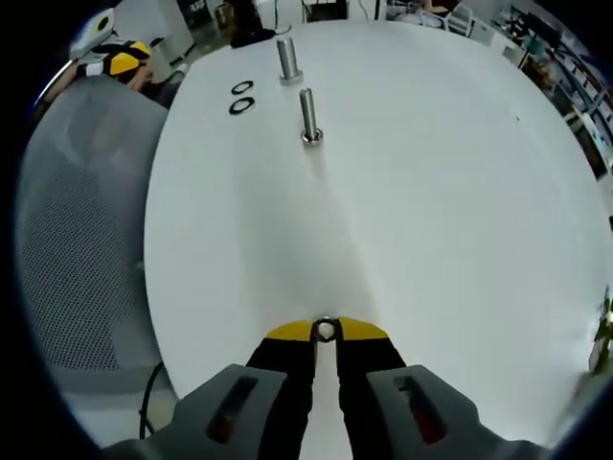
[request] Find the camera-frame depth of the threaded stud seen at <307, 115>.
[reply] About 14 cm.
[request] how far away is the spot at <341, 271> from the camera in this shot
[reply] That's 14 cm.
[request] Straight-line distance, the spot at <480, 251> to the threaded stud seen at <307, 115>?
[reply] Just about 19 cm.
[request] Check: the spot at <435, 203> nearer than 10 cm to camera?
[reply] no
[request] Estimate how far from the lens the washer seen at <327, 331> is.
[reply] 12 cm from the camera.
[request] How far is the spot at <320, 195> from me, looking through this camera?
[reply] I'd estimate 16 cm.
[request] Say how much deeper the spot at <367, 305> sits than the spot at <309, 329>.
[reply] It's 4 cm farther away.
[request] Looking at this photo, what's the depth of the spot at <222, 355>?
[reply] I'd estimate 13 cm.
